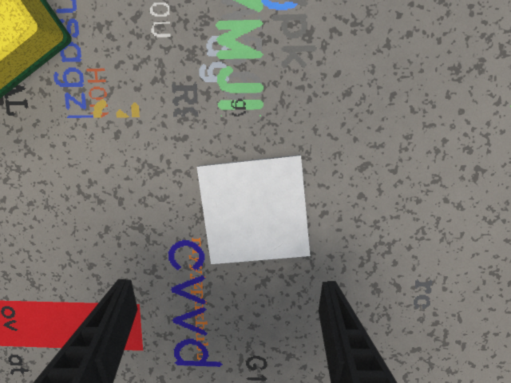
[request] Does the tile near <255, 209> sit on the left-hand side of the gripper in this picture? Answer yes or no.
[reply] No.
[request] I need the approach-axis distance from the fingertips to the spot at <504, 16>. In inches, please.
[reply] 2.8 in.
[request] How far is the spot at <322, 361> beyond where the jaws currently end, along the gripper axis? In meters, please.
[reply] 0.016 m.
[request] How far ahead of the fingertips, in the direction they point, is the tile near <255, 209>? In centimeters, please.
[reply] 4.4 cm.
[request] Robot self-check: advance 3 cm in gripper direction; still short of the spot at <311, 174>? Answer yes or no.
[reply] Yes.
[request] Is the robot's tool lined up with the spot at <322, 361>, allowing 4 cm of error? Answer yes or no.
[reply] No.
